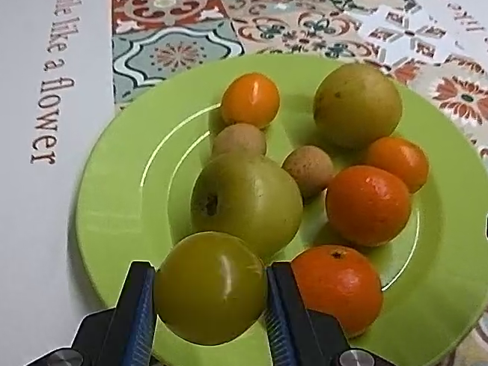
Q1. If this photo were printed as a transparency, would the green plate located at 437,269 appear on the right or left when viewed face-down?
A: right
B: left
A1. B

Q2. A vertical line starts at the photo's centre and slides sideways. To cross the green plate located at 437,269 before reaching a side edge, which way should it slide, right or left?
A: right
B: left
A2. A

